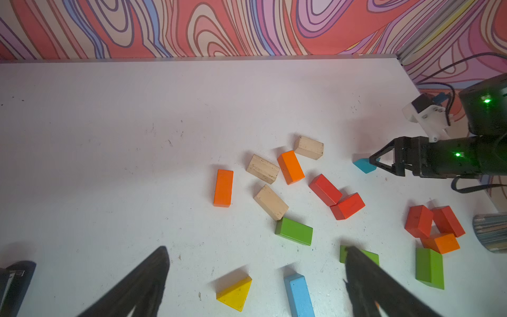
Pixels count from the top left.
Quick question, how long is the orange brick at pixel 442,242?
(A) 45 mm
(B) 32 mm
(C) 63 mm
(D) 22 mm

(C)

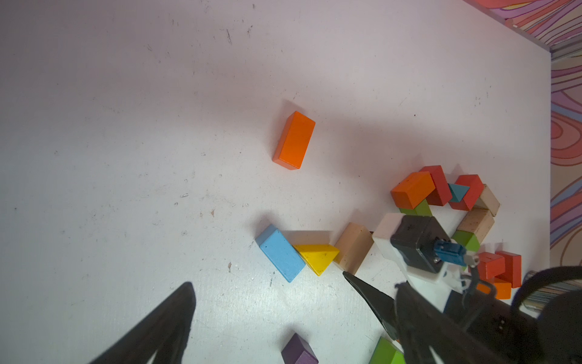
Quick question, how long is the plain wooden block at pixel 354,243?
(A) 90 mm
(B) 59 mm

(B)

